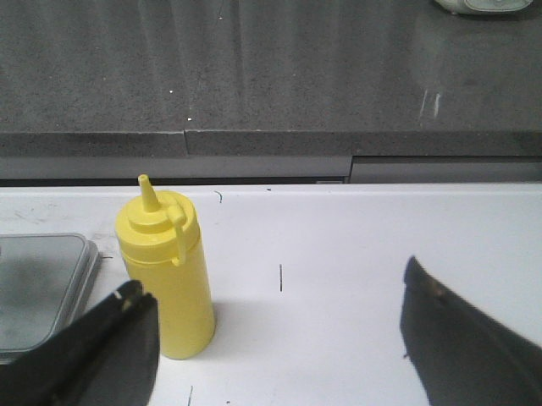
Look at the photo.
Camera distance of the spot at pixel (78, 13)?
871 millimetres
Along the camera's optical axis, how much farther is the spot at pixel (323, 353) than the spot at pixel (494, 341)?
323 millimetres
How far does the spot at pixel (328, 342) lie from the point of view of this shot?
409 millimetres
